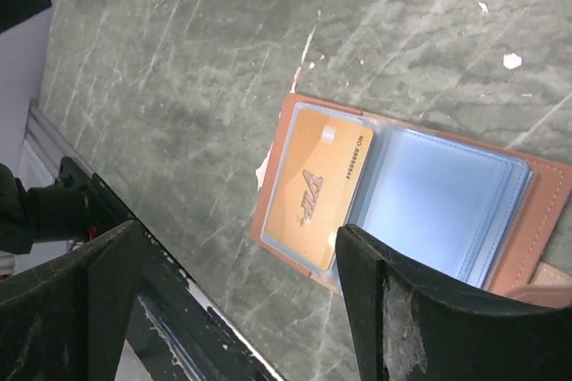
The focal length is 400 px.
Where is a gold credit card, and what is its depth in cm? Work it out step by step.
Location: (320, 170)
Edges: (293, 250), (337, 117)
Apparent span = √((337 − 293)² + (250 − 117)²) = 140 px
True span ≈ 8.6 cm
Distance = focal length × true span ÷ apparent span = 400 × 8.6 ÷ 140 = 24.6 cm
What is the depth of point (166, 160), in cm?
37.0
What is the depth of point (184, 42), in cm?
35.2
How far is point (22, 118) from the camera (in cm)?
65.4
